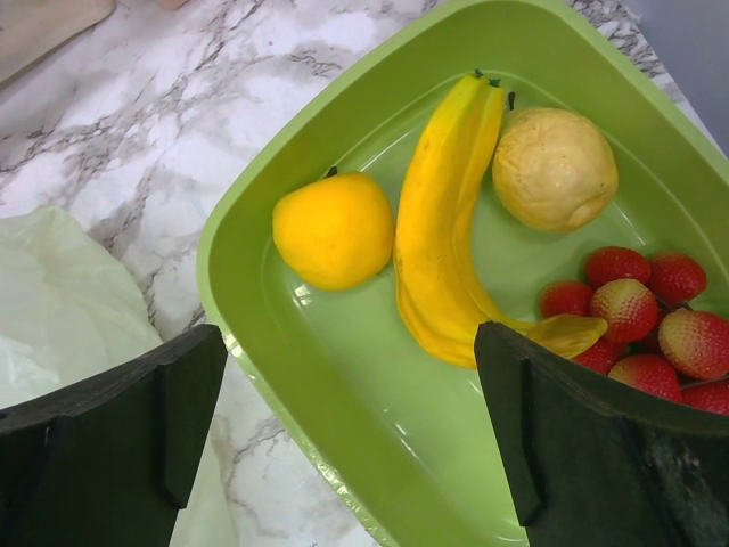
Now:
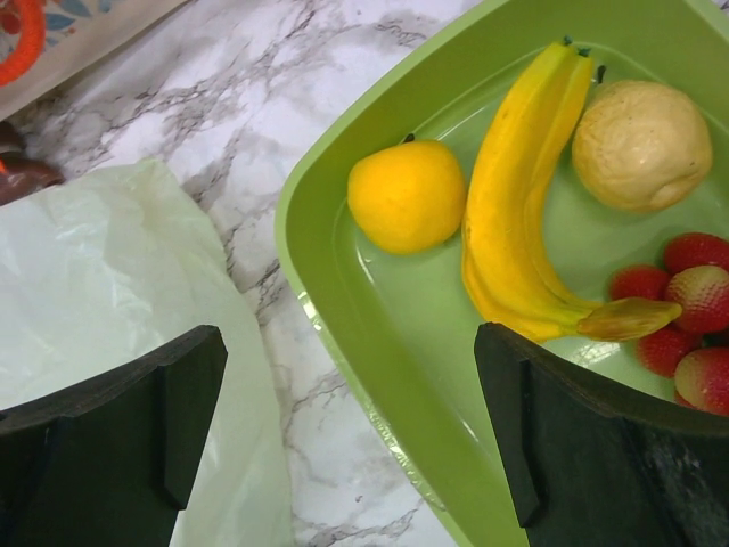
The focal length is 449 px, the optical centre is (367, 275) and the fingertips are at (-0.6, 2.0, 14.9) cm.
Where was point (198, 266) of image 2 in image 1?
[114, 319]
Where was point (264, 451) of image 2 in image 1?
[207, 510]
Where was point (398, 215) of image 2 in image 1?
[328, 252]
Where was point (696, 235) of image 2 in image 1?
[611, 249]
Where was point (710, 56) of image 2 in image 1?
[606, 84]
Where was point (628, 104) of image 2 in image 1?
[539, 131]
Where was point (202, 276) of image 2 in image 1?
[119, 331]
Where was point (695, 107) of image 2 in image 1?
[599, 131]
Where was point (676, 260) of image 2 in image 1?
[596, 274]
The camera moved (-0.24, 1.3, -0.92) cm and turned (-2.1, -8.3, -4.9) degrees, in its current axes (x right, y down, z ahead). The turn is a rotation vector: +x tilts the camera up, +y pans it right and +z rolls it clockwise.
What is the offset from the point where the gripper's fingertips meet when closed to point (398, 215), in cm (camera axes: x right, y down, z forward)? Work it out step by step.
Same point in image 1: (328, 252)
Lens distortion: small
Corrected for the turn = (328, 252) rotated by (2.1, 8.3, 4.9) degrees = (396, 235)
Parallax in y = 235 - 215 = 20 px
Pixels from centre = 235 - 275 = -40 px
Depth = (focal length * move down - pixels from centre * move ahead) / parallax = (449 * 1.3 - (-40) * (-0.92)) / 20 = (583.7 - 36.8) / 20 = 546.9 / 20 = 27.3 cm
Right of the camera = (x - centre x) * depth / focal length = (398 - 367) * 27.3 / 449 = 1.9 cm
Down from the camera = (y - centre y) * depth / focal length = (215 - 275) * 27.3 / 449 = -3.6 cm
Offset = (right, down, depth) - fingertips = (1.9, -3.6, 27.3) - (-0.6, 2.0, 14.9) = (2.5, -5.6, 12.4) cm
Would closing now pinch that exact spot? no
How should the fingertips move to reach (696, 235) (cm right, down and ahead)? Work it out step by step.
Same point in image 1: (611, 249)
Lens distortion: small
Corrected for the turn = (611, 249) rotated by (2.1, 8.3, 4.9) degrees = (706, 255)
Parallax in y = 255 - 235 = 20 px
Pixels from centre = 255 - 275 = -20 px
Depth = (focal length * move down - pixels from centre * move ahead) / parallax = (449 * 1.3 - (-20) * (-0.92)) / 20 = (583.7 - 18.4) / 20 = 565.3 / 20 = 28.3 cm
Right of the camera: about 21.1 cm
Down from the camera: about -2.6 cm
Offset = (right, down, depth) - fingertips = (21.1, -2.6, 28.3) - (-0.6, 2.0, 14.9) = (21.7, -4.6, 13.4) cm
Would closing now pinch that exact spot? no
